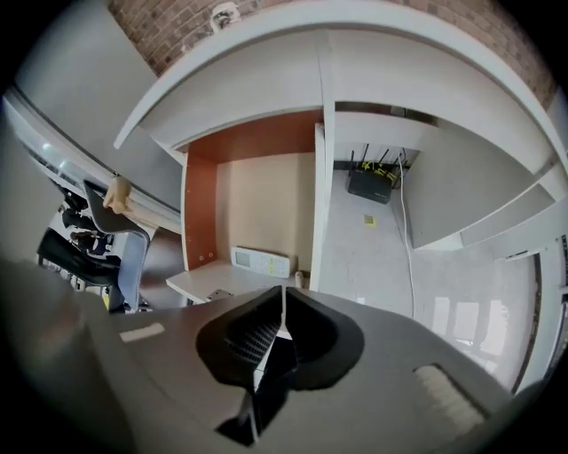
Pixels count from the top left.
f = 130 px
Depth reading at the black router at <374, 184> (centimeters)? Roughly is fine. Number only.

61

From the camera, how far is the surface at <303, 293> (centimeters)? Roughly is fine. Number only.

9

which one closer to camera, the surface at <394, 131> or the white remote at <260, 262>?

white remote at <260, 262>

